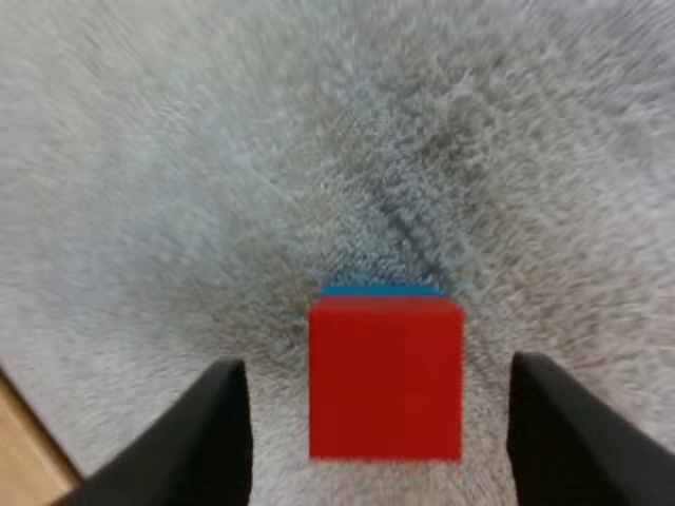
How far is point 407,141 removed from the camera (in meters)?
0.233

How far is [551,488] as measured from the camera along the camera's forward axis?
0.101 metres

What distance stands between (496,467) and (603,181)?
0.367ft

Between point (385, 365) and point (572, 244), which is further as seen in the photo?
point (572, 244)

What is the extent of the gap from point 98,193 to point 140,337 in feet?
0.186

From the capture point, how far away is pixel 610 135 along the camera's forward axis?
0.229 meters

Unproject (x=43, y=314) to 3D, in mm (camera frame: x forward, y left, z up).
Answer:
(247, 115, -20)

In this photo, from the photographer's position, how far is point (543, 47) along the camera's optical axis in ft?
0.744

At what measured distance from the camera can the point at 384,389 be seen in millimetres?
164

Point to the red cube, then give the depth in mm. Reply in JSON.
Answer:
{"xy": [387, 381], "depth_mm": 163}

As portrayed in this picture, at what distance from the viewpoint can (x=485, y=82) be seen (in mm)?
229

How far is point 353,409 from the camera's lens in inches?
6.47

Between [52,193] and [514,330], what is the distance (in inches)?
7.07

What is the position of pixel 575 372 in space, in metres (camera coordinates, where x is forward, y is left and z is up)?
(0.238, -0.085, -0.040)

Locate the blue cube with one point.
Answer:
[380, 290]

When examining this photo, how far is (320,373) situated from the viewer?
16.5 cm

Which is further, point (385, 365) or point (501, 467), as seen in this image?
point (501, 467)

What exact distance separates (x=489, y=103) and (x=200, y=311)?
0.131m

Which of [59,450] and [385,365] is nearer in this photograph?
[385,365]
